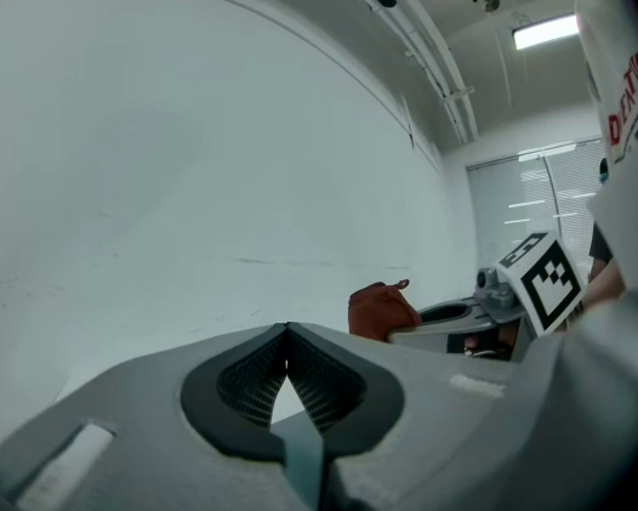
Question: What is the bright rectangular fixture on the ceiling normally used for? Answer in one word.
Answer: Lighting

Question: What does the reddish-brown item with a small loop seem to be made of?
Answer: Some kind of fabric

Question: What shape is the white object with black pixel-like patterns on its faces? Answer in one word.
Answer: Cube

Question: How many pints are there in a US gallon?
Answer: There are eight pints in a US gallon.

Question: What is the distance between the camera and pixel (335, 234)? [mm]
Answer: 639

